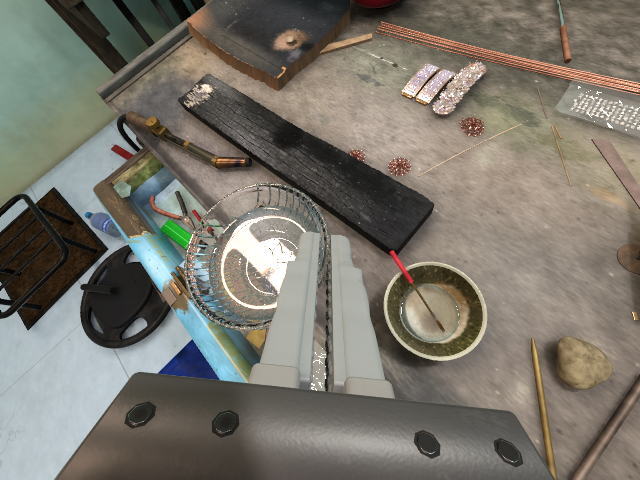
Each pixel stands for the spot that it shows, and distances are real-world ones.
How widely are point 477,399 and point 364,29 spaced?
1.446ft

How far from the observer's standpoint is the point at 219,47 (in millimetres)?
407

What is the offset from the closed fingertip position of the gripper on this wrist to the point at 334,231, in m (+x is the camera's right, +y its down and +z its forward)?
(0.012, -0.012, 0.106)

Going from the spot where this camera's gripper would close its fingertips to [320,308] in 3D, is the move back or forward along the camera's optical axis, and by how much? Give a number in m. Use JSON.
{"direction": "forward", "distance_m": 0.080}

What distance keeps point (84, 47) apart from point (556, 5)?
1.940 meters

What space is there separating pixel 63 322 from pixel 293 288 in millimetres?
1577

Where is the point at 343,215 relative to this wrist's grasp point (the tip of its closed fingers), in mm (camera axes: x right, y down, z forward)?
(19, -26, 92)

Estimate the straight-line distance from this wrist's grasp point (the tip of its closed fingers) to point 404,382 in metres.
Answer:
0.130

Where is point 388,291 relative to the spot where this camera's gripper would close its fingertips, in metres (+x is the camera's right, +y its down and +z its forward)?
(0.049, 0.035, 0.045)

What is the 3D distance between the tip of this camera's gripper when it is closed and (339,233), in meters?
0.106

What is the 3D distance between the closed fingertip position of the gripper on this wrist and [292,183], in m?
0.145

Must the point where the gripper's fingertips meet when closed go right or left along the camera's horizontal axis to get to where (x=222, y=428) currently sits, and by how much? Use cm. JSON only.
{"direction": "left", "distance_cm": 1.9}

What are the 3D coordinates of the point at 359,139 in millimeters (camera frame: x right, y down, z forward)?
(44, -111, 312)

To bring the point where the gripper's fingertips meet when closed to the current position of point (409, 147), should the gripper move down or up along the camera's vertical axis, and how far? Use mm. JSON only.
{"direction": "up", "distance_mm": 100}

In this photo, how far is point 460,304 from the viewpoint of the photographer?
8.56 inches

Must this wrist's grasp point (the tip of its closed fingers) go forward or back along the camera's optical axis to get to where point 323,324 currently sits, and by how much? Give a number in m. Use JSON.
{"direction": "forward", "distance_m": 0.075}

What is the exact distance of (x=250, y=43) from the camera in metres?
0.393

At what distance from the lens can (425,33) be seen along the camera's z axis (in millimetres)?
356

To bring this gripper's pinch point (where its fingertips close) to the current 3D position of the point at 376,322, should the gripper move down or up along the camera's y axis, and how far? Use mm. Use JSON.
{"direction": "down", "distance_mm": 65}

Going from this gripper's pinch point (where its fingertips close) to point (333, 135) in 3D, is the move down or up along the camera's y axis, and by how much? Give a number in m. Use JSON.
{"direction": "up", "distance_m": 0.123}
